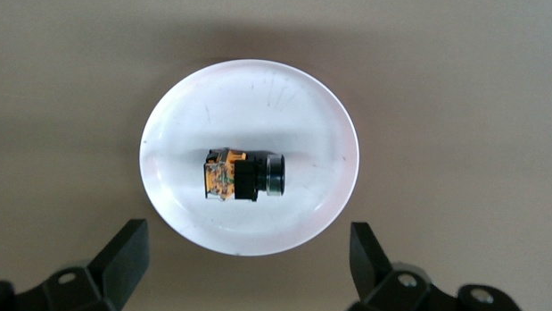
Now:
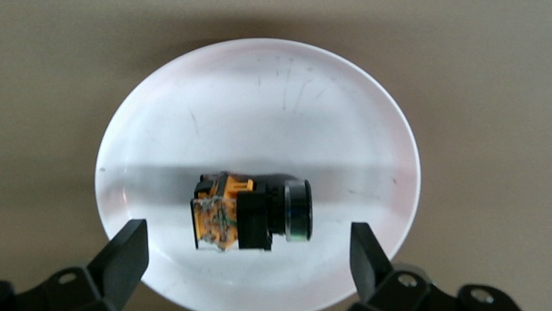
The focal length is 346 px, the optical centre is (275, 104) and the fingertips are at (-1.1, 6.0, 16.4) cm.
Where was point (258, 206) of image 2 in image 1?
[248, 170]
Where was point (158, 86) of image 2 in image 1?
[184, 88]
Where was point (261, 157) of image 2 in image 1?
[252, 138]
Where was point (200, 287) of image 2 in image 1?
[205, 230]
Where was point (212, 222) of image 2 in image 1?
[217, 179]
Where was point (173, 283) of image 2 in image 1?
[186, 226]
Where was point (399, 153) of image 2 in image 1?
[347, 139]
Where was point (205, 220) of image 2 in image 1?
[213, 178]
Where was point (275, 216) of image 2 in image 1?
[259, 178]
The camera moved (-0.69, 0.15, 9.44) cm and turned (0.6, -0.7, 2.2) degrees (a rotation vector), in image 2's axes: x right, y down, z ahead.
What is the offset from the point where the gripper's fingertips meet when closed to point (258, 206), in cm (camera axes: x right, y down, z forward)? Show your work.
Match in image 1: (248, 170)
Lens distortion: small
With the camera's turn undone = (248, 170) rotated by (-0.6, 0.7, -2.2) degrees = (255, 175)
Disparity in y = 175 - 206 = -31 px
Pixels from centre = 175 - 104 = 71 px
Depth = (focal length * move down - pixels from centre * move ahead) / disparity = (346 * 0.15 - 71 * 9.44) / (-31) = (51.9 - 670.24) / (-31) = -618.34 / (-31) = 19.9 cm
Right of the camera = (x - centre x) * depth / focal length = (258 - 275) * 19.9 / 346 = -1.0 cm
Down from the camera = (y - centre y) * depth / focal length = (206 - 104) * 19.9 / 346 = 5.9 cm
Offset = (right, down, depth) - fingertips = (-1.0, 5.9, 19.9) - (-1.1, 6.0, 16.4) = (0.1, -0.1, 3.5) cm
Between the fingers? no
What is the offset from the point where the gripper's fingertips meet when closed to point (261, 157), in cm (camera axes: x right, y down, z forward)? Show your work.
Match in image 1: (252, 138)
Lens distortion: small
With the camera's turn undone = (252, 138) rotated by (-0.6, 0.7, -2.2) degrees = (258, 142)
Disparity in y = 142 - 157 = -15 px
Pixels from centre = 142 - 104 = 38 px
Depth = (focal length * move down - pixels from centre * move ahead) / disparity = (346 * 0.15 - 38 * 9.44) / (-15) = (51.9 - 358.72) / (-15) = -306.82 / (-15) = 20.5 cm
Right of the camera = (x - centre x) * depth / focal length = (261 - 275) * 20.5 / 346 = -0.8 cm
Down from the camera = (y - centre y) * depth / focal length = (157 - 104) * 20.5 / 346 = 3.1 cm
Offset = (right, down, depth) - fingertips = (-0.8, 3.1, 20.5) - (-1.1, 6.0, 16.4) = (0.3, -2.9, 4.1) cm
Between the fingers? no
